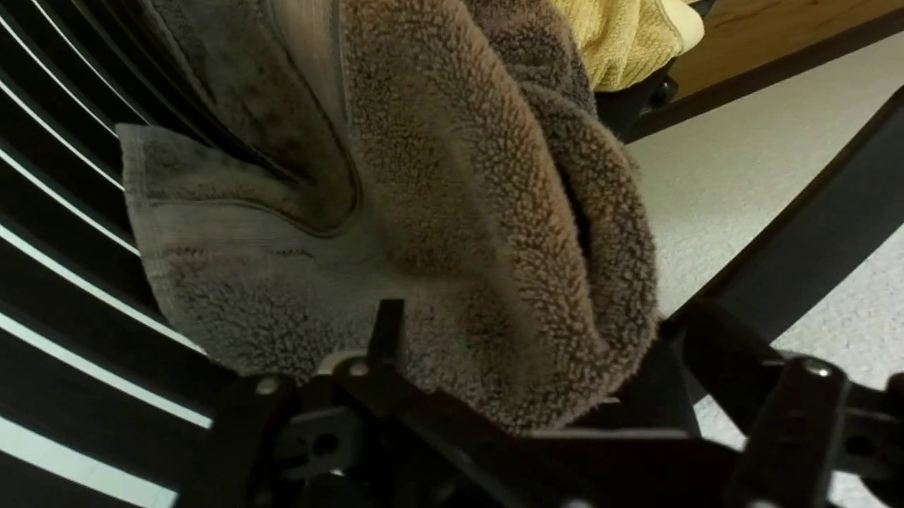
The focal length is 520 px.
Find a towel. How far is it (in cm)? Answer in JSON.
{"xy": [460, 210], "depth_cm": 20.1}
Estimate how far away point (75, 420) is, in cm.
15.8
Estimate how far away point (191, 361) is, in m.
0.19
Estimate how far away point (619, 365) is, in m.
0.17
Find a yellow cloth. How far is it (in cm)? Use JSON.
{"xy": [626, 32], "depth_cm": 42.3}
